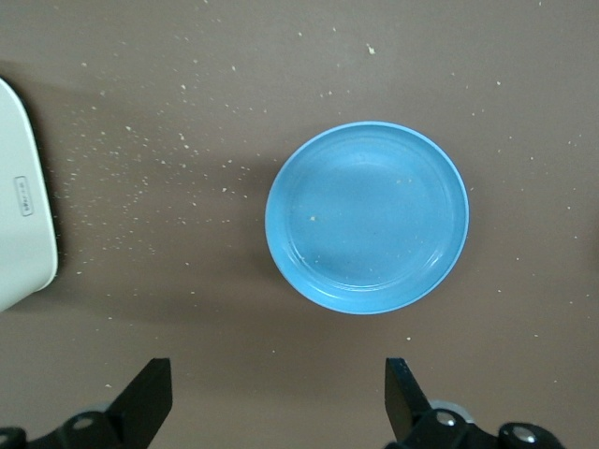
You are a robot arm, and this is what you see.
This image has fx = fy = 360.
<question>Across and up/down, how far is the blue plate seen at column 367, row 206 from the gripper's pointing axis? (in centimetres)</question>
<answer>7.5 centimetres to the right / 6.6 centimetres up</answer>
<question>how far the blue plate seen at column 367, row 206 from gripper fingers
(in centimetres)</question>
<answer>23.4 centimetres</answer>
